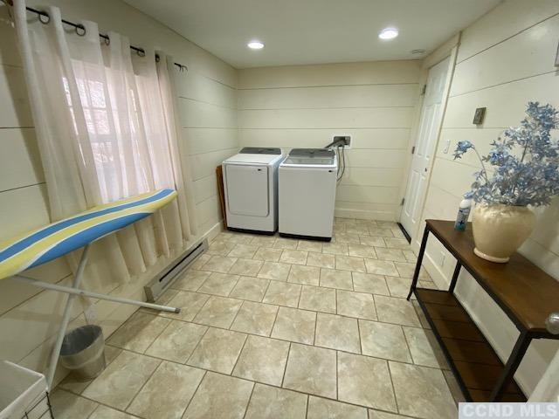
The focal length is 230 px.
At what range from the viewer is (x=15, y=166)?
1043 millimetres

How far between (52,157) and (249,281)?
1577 mm

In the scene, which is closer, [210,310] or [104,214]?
[104,214]

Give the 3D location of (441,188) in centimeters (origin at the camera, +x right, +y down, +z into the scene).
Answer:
(147, -19, 206)

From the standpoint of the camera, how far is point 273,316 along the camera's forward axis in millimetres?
1699

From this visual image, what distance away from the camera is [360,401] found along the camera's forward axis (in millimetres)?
1167

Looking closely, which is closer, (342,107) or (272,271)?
(272,271)

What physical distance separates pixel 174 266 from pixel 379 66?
3.26 m

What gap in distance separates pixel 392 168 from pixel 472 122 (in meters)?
1.49

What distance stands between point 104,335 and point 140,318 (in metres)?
0.22

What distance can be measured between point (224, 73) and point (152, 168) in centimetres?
182

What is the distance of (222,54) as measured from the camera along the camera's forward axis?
8.48 ft

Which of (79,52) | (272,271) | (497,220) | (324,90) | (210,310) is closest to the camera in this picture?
(497,220)

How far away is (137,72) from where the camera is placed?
1.60 metres

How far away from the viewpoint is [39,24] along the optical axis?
1.05 m

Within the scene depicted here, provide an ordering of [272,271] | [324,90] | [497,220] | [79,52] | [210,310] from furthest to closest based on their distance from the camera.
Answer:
[324,90] → [272,271] → [210,310] → [79,52] → [497,220]

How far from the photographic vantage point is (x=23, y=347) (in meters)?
1.11

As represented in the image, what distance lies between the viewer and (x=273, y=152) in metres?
3.15

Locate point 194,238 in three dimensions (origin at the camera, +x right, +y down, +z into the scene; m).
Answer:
(-0.93, 0.32, 2.48)

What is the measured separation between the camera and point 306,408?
45.0 inches

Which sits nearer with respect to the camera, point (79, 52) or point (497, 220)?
point (497, 220)

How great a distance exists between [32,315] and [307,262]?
196cm

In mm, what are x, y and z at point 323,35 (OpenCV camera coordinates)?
(399, -1578, 2059)
